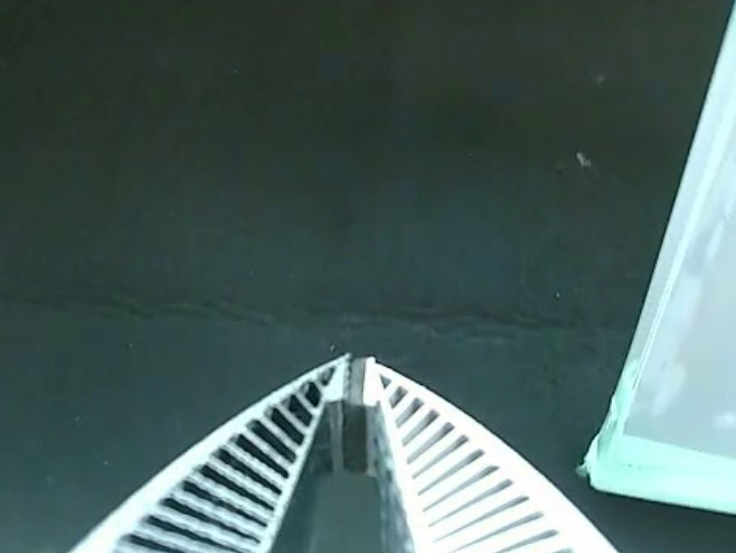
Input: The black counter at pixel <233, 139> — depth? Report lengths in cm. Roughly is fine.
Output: Approximately 41 centimetres.
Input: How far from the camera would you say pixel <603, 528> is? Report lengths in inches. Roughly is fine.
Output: Approximately 12 inches.
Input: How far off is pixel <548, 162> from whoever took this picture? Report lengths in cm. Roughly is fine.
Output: Approximately 35 centimetres.
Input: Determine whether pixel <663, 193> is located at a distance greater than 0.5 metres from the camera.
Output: No.
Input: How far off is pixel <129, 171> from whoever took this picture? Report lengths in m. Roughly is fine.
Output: Approximately 0.42 metres.
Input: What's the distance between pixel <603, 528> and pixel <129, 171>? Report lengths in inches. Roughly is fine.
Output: Approximately 13 inches.
